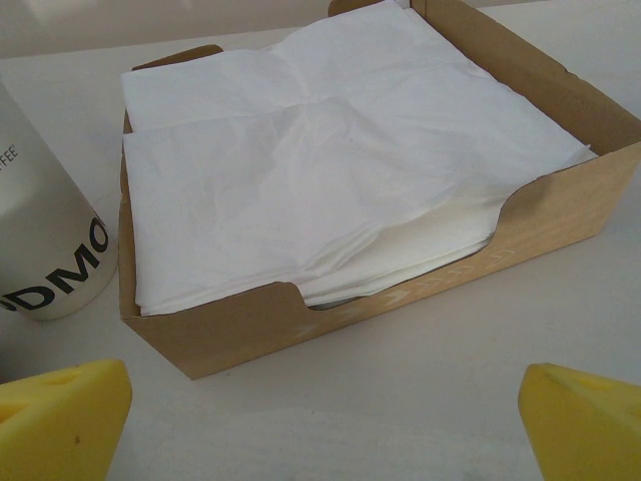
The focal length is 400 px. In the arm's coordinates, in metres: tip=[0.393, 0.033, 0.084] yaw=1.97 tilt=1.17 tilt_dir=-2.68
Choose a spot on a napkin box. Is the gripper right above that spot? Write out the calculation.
Napkin box: at (562, 210)
Where the gripper would land: (354, 449)
Gap right in the image ≈ 0.094 m
Gap up in the image ≈ 0.078 m
Image right, in the arm's axes = (cos(yaw), sin(yaw)) = (cos(1.97), sin(1.97)) = (-0.389, 0.921)
Image up, in the arm's axes = (-sin(yaw), cos(yaw)) = (-0.921, -0.389)
Move = gap right × image right + gap up × image up = 0.094 × (-0.389, 0.921) + 0.078 × (-0.921, -0.389) = (-0.108, 0.056) m
Goal = tip + move = (0.393, 0.033) + (-0.108, 0.056) = (0.285, 0.089) m
Distance to move = √((-0.108)² + 0.056²) = 0.122 m
Lined up (within 0.02 m)? 0.122 ≥ 0.02, so no
